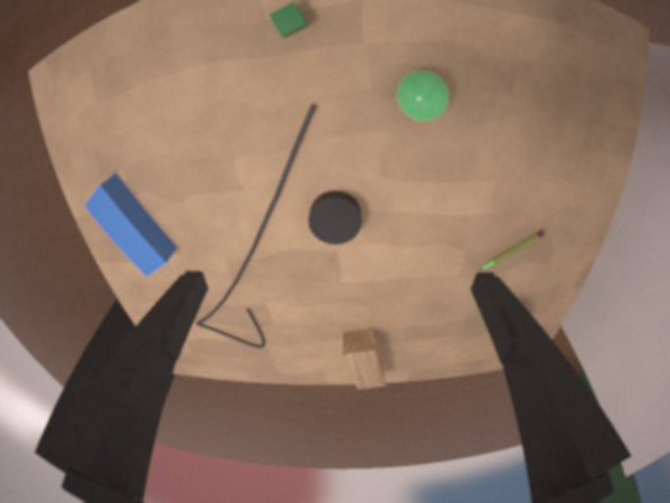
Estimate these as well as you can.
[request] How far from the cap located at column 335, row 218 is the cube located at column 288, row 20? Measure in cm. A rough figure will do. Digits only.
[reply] 18
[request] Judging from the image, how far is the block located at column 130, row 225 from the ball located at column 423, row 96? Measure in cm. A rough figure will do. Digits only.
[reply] 32
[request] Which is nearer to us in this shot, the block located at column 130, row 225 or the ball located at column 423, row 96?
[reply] ball
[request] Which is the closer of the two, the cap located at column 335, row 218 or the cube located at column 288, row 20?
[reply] cube
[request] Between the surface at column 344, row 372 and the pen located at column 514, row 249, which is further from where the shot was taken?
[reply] surface at column 344, row 372
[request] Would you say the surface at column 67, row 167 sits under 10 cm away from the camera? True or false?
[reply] False.
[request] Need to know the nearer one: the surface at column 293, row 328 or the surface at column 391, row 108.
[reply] surface at column 391, row 108
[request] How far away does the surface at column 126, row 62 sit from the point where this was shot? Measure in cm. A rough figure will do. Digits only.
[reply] 21
